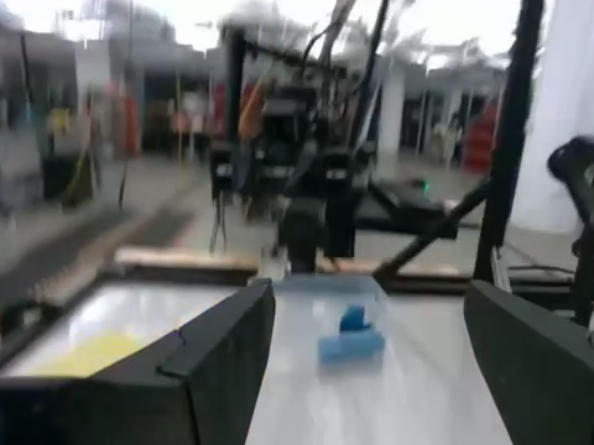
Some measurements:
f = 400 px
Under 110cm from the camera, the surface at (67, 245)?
No.
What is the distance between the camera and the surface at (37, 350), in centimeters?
51.1
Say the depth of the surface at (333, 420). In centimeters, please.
41.5
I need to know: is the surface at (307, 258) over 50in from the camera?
No.
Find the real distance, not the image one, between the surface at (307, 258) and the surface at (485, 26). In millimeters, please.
3854
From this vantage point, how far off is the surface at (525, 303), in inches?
3.3
